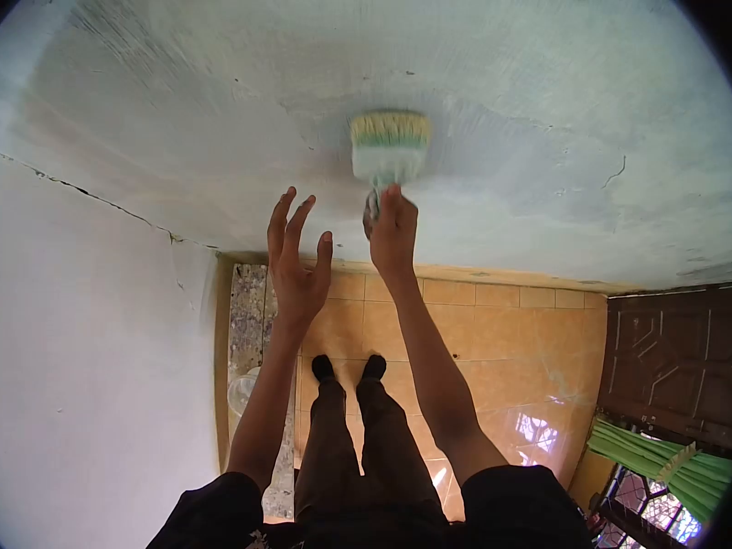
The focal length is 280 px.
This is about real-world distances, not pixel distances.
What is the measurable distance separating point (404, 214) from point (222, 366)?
2.984 ft

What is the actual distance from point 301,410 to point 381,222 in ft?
4.156

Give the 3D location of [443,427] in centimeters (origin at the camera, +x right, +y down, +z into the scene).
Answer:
(11.4, 21.7, 34.9)

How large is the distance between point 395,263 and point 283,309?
0.150m

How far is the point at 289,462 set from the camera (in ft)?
2.767

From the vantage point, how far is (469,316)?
4.688 ft

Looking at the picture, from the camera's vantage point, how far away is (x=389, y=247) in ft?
1.075

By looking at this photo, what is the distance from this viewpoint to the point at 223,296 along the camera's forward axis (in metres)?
1.010

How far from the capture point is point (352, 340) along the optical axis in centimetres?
139.9

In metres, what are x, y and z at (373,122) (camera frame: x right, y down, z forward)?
(0.009, -0.135, 0.224)

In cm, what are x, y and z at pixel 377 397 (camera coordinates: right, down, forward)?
(6.0, 58.4, 125.4)

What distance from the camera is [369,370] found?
1.355 m

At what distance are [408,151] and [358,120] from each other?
2.26 inches

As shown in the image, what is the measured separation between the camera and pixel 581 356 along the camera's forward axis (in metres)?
1.378

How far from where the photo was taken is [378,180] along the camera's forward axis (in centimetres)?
28.3

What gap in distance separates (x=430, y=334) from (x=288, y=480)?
0.925 metres

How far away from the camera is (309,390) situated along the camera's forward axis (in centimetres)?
132.3

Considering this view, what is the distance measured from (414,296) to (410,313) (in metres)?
0.024
